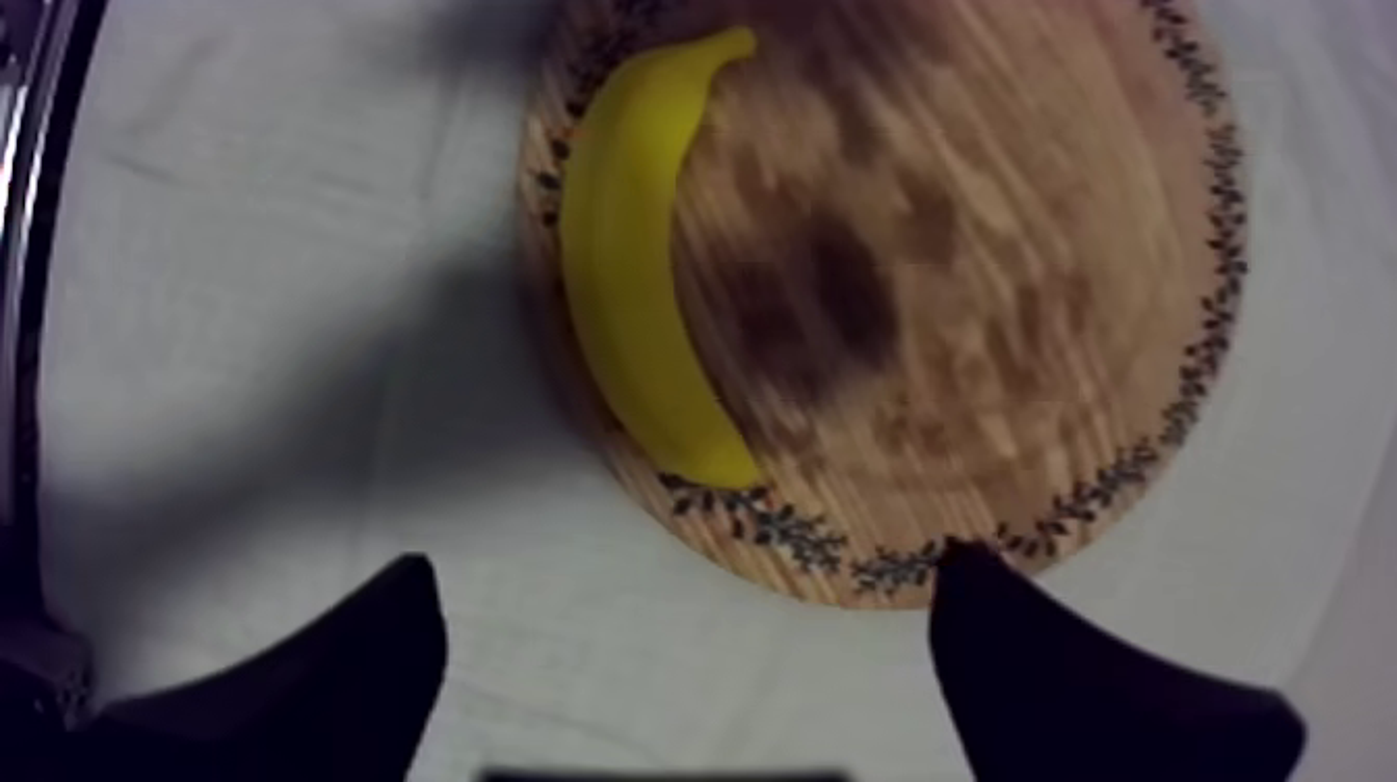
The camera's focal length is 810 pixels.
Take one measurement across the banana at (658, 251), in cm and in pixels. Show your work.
Real size ~ 12.4 cm
Opposite edges: (657, 49), (661, 469)
Size in the image = sqrt((661 - 657)**2 + (469 - 49)**2) = 420 px
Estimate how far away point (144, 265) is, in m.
0.222
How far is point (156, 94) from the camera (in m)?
0.208
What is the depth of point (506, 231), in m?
0.246
